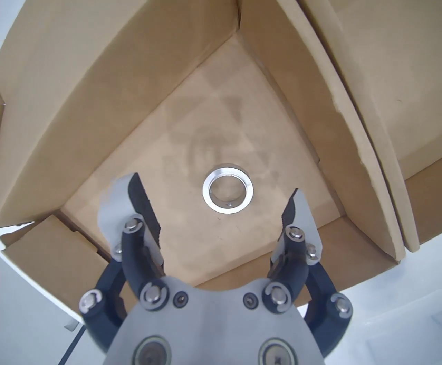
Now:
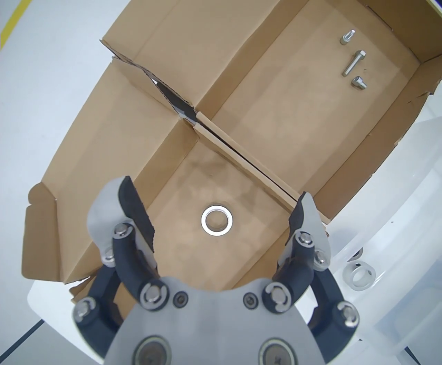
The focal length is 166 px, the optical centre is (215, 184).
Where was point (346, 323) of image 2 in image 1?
on the gripper
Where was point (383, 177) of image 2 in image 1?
out of view
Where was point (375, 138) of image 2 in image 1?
out of view
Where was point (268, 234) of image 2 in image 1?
hidden
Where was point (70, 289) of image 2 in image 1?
[2, 236]
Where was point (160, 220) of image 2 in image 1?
[139, 167]
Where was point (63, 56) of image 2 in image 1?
out of view
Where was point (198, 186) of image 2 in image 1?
[211, 127]
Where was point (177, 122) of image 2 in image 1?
out of view
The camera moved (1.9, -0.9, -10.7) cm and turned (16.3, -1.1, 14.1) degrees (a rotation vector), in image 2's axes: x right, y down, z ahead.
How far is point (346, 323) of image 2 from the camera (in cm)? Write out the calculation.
Match in image 1: it moves with the camera, so can't triangulate
Depth by eye: about 5.8 cm
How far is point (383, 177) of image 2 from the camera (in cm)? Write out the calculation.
Match in image 1: out of view, so can't triangulate
Depth by eye: about 25.1 cm
